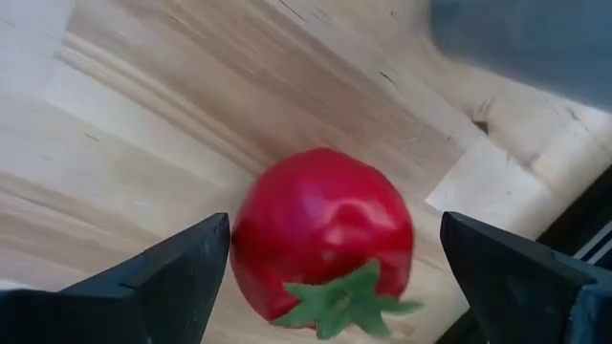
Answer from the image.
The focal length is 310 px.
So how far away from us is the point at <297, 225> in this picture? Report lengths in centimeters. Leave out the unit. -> 9.8
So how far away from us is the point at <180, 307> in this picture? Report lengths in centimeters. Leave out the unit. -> 7.2
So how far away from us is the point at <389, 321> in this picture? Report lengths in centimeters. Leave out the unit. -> 19.8
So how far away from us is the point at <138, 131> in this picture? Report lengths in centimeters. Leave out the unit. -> 12.5
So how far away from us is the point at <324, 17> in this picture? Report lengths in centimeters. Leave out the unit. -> 12.1
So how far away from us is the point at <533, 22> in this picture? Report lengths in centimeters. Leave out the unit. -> 8.1
